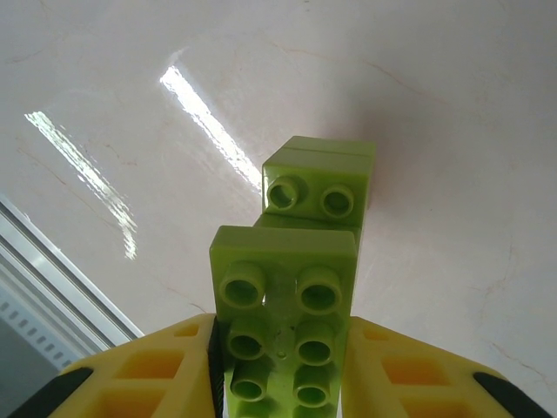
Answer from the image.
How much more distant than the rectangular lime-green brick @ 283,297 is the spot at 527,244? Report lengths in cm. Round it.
9 cm

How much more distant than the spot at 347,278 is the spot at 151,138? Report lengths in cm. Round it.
12 cm

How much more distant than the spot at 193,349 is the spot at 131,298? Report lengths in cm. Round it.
19 cm

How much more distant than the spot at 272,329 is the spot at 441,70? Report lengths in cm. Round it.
6 cm

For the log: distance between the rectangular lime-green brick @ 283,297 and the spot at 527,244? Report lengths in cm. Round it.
15 cm

